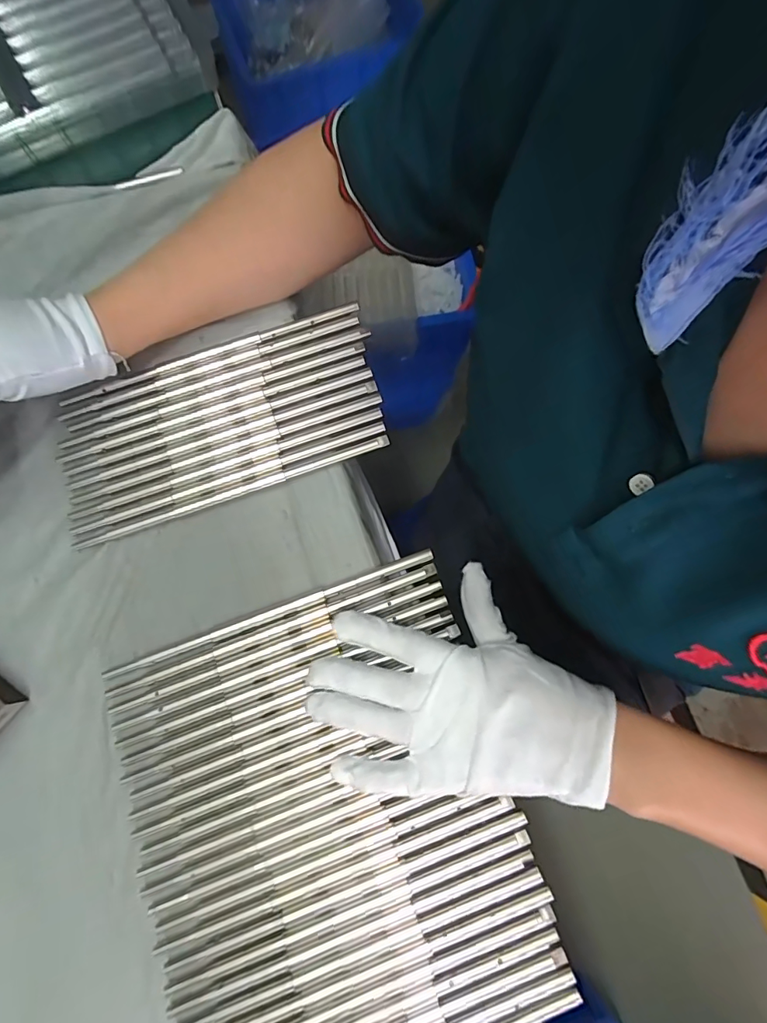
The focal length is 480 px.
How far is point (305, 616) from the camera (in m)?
0.29
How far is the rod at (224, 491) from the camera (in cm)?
31.3
